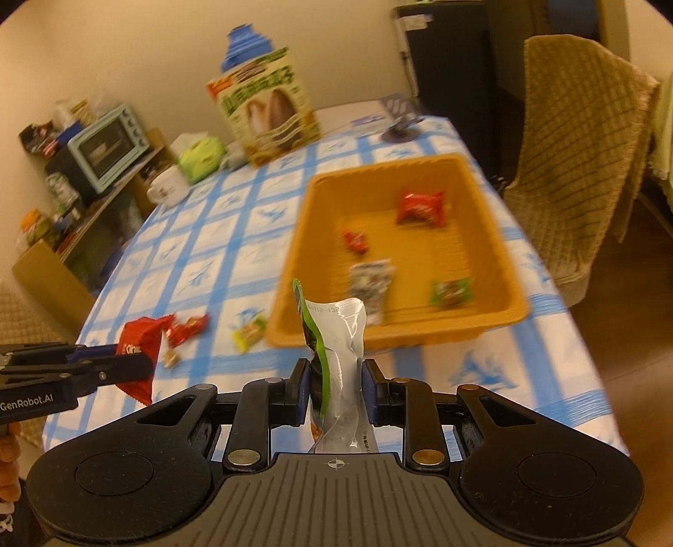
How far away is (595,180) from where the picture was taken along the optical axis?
51.2cm

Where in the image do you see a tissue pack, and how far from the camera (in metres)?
(202, 155), 0.762 metres

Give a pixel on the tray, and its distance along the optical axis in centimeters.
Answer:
(500, 313), 21.2 centimeters

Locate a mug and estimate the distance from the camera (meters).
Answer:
(168, 189), 0.692 meters

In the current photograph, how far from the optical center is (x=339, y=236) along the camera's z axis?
16.79 inches

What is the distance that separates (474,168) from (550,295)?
0.945 feet

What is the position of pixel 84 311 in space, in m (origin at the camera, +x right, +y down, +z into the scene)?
(-0.954, 0.076, 0.917)

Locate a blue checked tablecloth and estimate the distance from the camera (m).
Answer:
(260,202), 0.570 m

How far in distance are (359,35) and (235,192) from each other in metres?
0.935

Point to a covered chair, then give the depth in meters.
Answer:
[580,143], 0.523 meters

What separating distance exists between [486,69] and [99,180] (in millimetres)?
1559

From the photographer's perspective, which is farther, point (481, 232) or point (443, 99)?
point (443, 99)

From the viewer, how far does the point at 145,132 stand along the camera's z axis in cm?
125.8

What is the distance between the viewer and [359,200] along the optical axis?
16.93 inches

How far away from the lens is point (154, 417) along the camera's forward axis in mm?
69

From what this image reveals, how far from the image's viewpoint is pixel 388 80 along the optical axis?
111.2 cm

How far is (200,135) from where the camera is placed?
765 mm

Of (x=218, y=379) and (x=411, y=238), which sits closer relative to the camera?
(x=218, y=379)

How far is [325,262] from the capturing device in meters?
0.375

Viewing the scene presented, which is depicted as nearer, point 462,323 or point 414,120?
point 462,323

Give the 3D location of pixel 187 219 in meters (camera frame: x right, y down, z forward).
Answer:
(-0.332, -0.161, 0.640)

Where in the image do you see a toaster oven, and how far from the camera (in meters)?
[109,143], 1.076 meters

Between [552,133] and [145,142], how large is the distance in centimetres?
170.8
